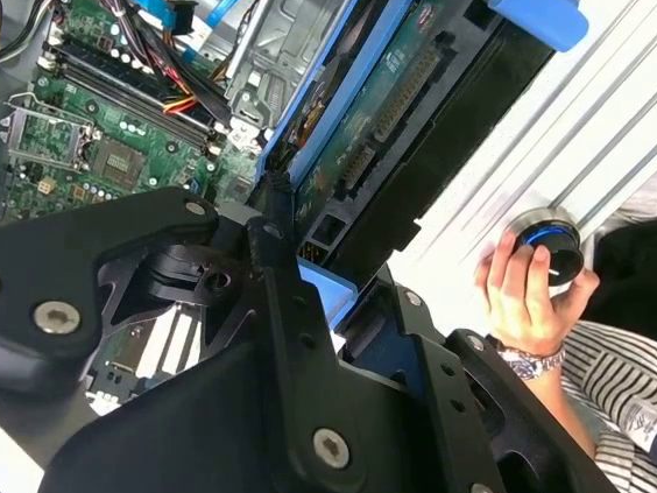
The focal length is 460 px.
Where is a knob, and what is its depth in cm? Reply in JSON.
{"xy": [550, 229], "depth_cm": 44.3}
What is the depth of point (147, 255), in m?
0.102
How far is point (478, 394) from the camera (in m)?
0.108
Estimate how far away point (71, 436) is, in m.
0.062
